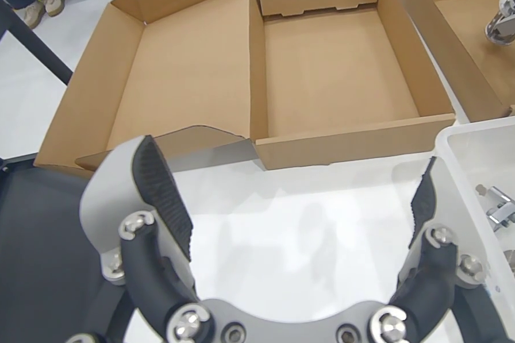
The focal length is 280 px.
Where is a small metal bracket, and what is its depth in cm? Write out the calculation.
Pixel: (505, 212)
Opposite edges: (493, 186), (509, 224)
Span in pixels = √((509 - 493)² + (224 - 186)²) = 41 px
Actual span ≈ 4.2 cm
Depth = focal length · actual span / span in pixels = 280 · 4.2 / 41 = 28.7 cm
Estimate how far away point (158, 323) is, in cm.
6.8
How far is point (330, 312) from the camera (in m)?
0.258
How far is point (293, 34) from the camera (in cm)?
47.0
